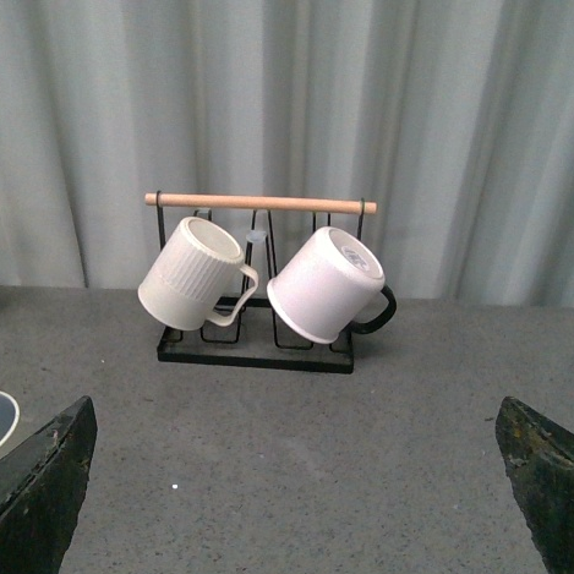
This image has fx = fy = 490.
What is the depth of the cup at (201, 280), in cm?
52.1
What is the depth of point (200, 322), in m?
0.533
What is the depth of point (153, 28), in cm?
53.8
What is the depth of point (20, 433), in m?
0.358
